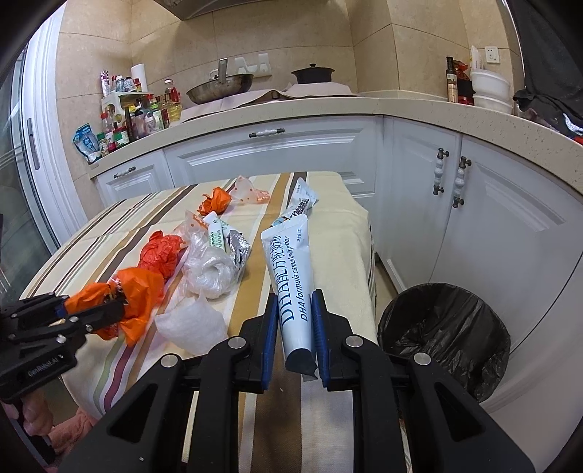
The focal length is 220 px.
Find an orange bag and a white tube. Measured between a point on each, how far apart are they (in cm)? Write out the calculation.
Orange bag: at (219, 201), depth ~ 34.2 cm
White tube: at (286, 247), depth ~ 15.1 cm
Difference in the image plane ~ 13.6 cm
Depth difference = 34.2 - 15.1 = 19.1 cm
Distance = sqrt(difference in the image plane**2 + depth difference**2) = sqrt(13.6**2 + 19.1**2) = 23.4 cm
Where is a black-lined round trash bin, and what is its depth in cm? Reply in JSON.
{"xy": [438, 319], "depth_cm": 39.5}
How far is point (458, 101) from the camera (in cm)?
56.6
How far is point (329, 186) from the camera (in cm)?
40.6
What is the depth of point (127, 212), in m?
0.469
